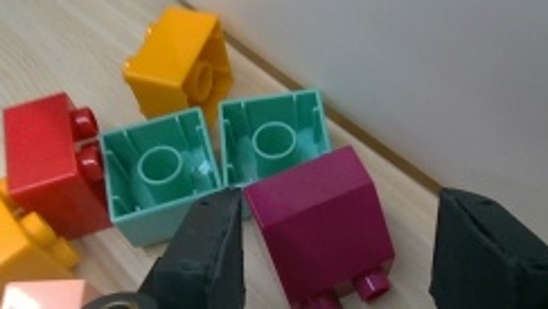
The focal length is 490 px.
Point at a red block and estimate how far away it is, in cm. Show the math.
Pixel: (316, 204)
Opposite edges: (273, 258), (382, 215)
Size in pixels = √((382 - 273)² + (258 - 215)²) = 117 px
Real size ≈ 3.0 cm
Distance from the camera = focal length × real size / size in pixels = 490 × 3.0 / 117 = 12.6 cm
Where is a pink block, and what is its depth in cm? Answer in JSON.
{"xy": [39, 307], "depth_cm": 11.2}
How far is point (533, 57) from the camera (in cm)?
9.2
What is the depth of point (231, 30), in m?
0.18
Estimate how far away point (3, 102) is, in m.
0.18
